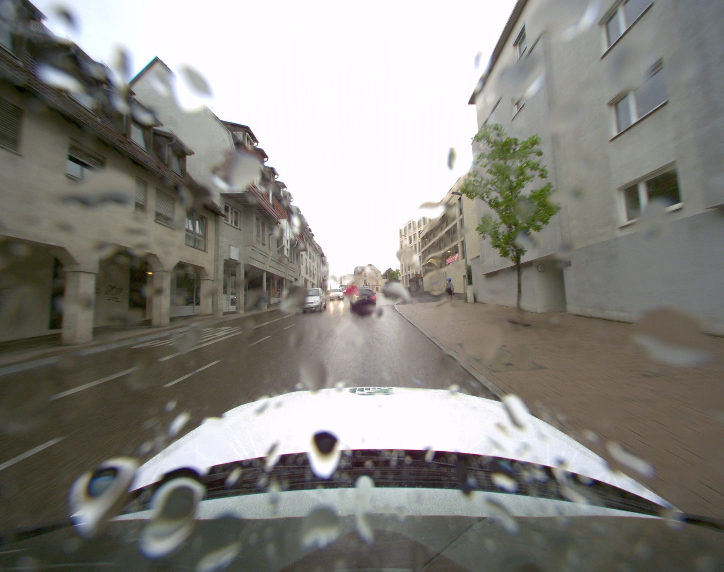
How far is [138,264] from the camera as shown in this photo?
1418cm

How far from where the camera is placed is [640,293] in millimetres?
7640

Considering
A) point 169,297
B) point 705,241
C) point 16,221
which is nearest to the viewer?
point 705,241

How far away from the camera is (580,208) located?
9.65 metres

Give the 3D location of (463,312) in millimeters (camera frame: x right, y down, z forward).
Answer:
(4791, 1373, 13443)

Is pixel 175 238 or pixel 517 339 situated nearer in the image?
pixel 517 339

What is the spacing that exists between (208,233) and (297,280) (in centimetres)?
1731

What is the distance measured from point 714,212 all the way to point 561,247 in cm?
429

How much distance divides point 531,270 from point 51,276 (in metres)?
19.8

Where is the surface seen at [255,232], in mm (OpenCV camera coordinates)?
(-7963, -3646, 19291)

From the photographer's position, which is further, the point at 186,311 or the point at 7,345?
the point at 186,311

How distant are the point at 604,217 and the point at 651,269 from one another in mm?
2202

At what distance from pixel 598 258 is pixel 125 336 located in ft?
54.3

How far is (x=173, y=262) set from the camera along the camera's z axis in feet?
41.3

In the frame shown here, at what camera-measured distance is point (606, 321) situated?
834 cm

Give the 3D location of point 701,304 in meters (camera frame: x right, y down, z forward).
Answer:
(7.72, 0.45, 6.25)

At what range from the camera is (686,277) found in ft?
21.4

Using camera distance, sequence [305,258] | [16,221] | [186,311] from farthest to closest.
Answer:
[305,258]
[186,311]
[16,221]

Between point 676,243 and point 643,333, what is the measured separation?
7.97ft

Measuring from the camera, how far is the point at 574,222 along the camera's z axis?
994 centimetres

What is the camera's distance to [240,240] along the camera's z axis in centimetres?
1828

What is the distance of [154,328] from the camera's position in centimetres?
1155

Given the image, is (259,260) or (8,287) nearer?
(8,287)
